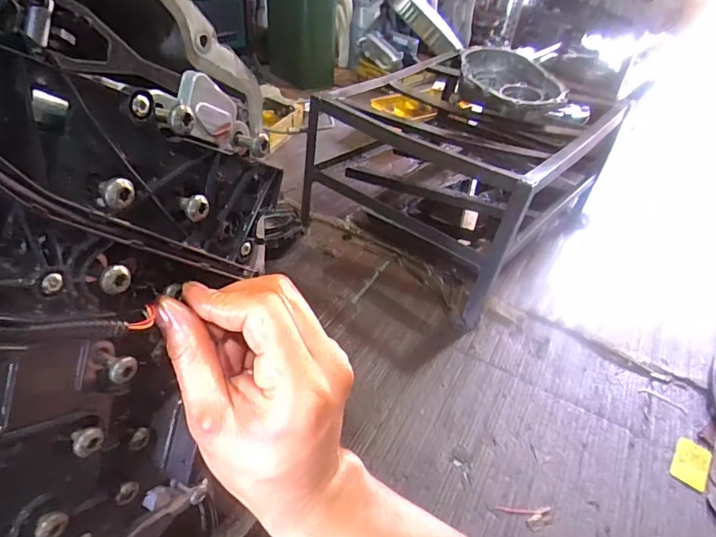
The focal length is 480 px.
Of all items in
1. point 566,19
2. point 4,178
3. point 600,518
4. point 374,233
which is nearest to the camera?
point 4,178

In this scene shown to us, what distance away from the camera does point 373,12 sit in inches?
79.99

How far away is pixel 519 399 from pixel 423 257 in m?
0.39

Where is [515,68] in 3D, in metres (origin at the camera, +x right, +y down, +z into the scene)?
(0.408, -0.520, 1.249)

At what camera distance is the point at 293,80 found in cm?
211.3

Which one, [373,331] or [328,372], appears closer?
[328,372]

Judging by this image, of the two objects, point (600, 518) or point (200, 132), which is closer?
point (200, 132)

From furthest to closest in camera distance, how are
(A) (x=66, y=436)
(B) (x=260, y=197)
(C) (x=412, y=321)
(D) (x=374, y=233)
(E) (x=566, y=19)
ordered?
1. (E) (x=566, y=19)
2. (D) (x=374, y=233)
3. (C) (x=412, y=321)
4. (B) (x=260, y=197)
5. (A) (x=66, y=436)

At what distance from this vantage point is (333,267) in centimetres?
108.3

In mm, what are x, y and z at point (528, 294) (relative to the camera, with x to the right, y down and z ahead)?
(383, 59, 1080)

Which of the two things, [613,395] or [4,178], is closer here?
[4,178]

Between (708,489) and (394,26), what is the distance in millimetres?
2131

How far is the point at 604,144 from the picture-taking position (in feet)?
4.14

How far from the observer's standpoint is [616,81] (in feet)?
5.68

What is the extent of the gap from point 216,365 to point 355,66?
2164 mm

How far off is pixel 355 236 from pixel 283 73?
1.29 metres

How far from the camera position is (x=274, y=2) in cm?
200.2

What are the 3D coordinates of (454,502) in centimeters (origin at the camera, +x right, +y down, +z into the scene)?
(14.2, 34.5, 70.8)

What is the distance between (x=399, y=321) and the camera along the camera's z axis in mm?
980

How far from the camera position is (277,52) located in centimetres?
210.6

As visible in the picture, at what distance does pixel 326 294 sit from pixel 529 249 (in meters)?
0.52

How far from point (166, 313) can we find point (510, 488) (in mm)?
672

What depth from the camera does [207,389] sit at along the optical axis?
22.6 centimetres
